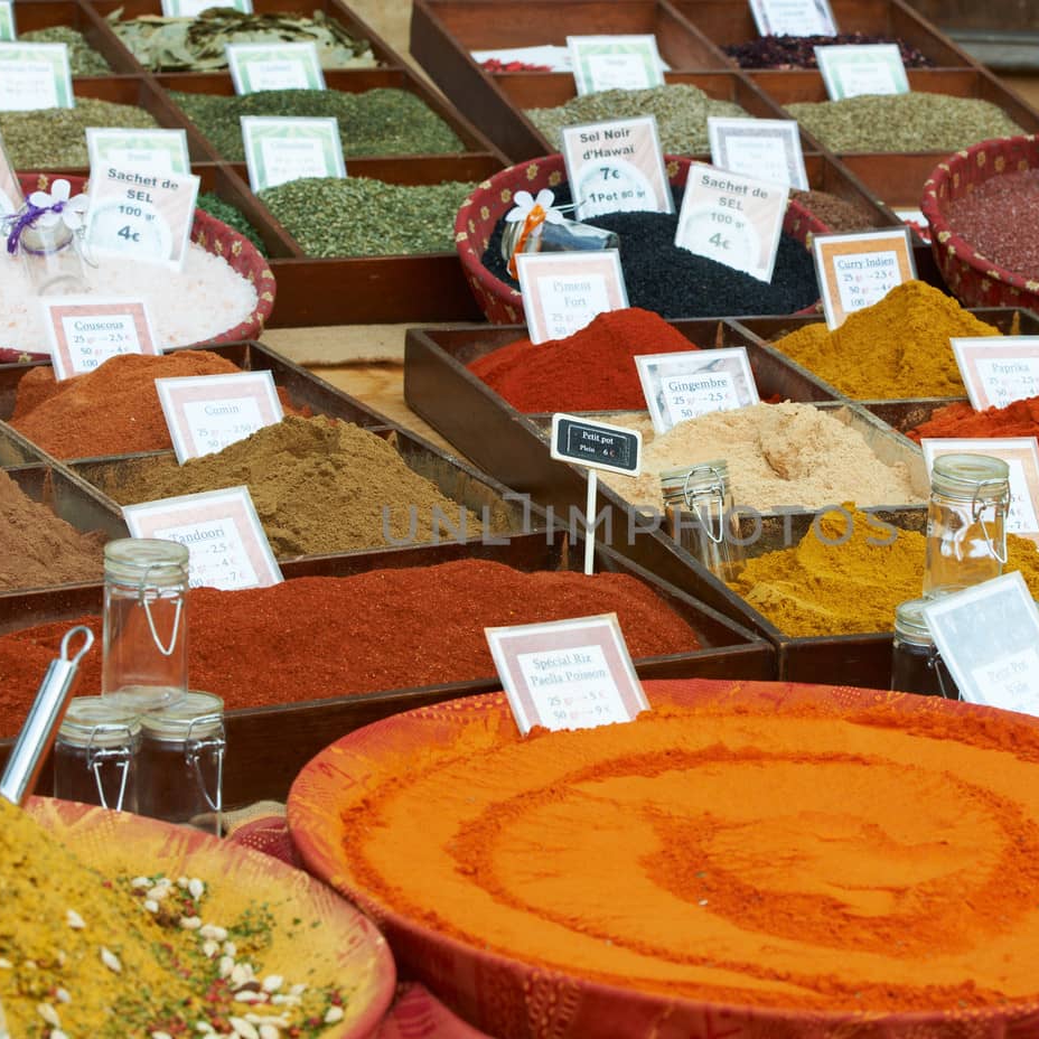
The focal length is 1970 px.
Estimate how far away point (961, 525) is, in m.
1.89
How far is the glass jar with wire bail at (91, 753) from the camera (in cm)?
148.3
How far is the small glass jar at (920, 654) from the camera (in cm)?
185.9
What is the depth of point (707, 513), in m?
2.32
